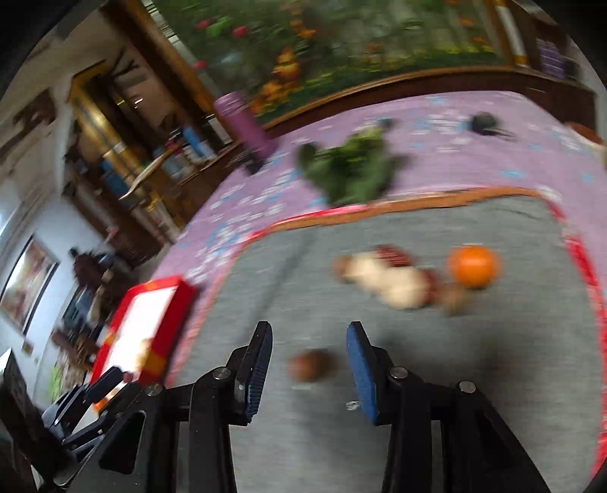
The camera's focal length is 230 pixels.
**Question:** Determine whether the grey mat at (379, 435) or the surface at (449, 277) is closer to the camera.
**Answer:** the grey mat at (379, 435)

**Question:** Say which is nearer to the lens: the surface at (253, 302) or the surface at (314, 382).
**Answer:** the surface at (314, 382)

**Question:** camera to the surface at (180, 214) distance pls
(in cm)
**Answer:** 110.5 cm

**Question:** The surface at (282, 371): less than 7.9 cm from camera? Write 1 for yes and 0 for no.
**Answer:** 0

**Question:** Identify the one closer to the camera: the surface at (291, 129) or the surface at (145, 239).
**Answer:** the surface at (291, 129)

